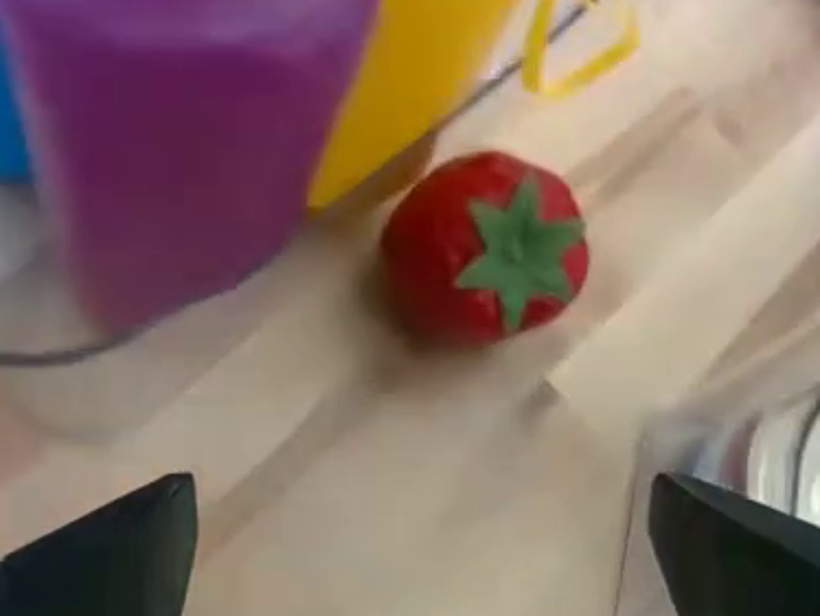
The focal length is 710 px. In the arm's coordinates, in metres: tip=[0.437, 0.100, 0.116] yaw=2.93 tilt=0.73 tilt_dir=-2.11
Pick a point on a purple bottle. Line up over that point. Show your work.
Purple bottle: pixel (174, 128)
Spot straight below the gripper: (290, 564)
Offset right in the picture ≈ -0.043 m
Offset up in the picture ≈ 0.066 m
Picture right, in the arm's axes = (cos(yaw), sin(yaw)) = (cos(2.93), sin(2.93)) = (-0.978, 0.210)
Picture up, in the arm's axes = (-sin(yaw), cos(yaw)) = (-0.210, -0.978)
Move = offset right * picture right + offset up * picture up = -0.043 * (-0.978, 0.210) + 0.066 * (-0.210, -0.978) = (0.028, -0.074) m
Target = tip + move = (0.437, 0.100) + (0.028, -0.074) = (0.465, 0.026) m
Distance to move = sqrt(0.028^2 + (-0.074)^2) = 0.079 m
Lined up already (within 0.02 m)? 0.079 >= 0.02, so no
